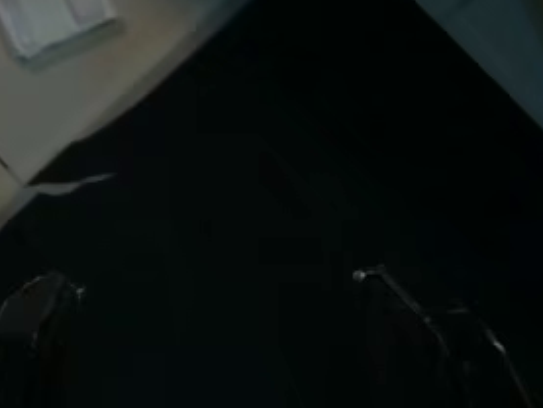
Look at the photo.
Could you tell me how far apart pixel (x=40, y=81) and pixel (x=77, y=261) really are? 159mm
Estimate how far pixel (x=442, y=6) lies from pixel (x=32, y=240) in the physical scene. 445mm
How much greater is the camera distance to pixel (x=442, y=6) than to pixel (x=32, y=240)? 143mm
